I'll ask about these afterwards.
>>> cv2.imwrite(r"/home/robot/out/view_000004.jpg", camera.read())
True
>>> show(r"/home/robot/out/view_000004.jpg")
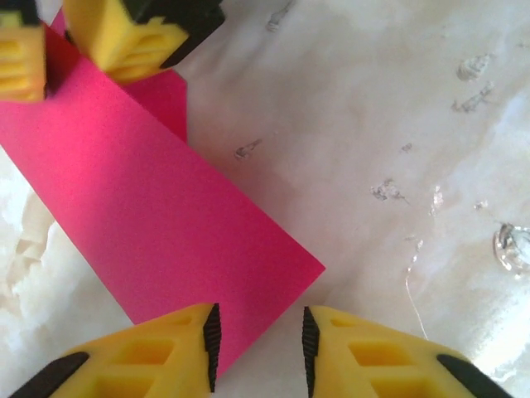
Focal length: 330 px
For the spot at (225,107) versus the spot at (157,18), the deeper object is the spot at (225,107).
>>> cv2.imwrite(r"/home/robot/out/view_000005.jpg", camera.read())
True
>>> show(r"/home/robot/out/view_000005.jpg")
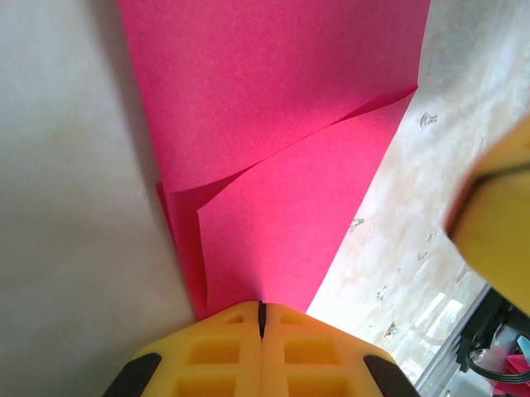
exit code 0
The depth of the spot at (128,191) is 6 cm.
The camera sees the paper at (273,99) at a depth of 7 cm.
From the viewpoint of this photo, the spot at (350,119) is 9 cm away.
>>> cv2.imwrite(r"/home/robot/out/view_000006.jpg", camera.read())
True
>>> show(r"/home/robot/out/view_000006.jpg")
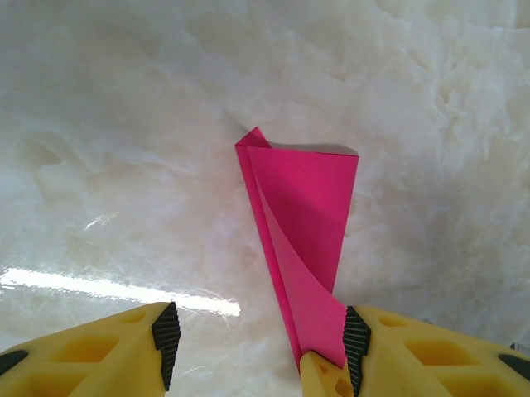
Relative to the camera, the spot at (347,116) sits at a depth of 18 cm.
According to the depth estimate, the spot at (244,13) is 15 cm from the camera.
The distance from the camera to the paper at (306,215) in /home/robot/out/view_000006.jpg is 19 cm.
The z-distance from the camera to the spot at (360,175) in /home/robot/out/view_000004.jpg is 11 cm.
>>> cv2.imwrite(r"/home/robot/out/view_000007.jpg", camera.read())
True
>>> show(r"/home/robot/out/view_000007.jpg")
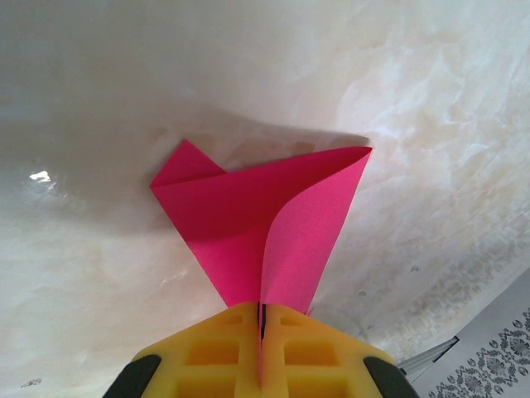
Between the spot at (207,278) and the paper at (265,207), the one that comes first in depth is the paper at (265,207).
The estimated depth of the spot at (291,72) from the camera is 9 cm.
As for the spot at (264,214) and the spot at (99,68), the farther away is the spot at (264,214).
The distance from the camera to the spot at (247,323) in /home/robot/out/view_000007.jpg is 8 cm.
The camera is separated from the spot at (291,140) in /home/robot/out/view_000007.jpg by 10 cm.
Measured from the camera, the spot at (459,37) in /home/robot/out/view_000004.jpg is 10 cm away.
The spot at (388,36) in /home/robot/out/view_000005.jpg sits 9 cm from the camera.
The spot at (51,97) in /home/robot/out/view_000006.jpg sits 12 cm from the camera.
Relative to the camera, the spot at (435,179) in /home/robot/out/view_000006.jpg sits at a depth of 23 cm.
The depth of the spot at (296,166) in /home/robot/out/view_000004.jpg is 12 cm.
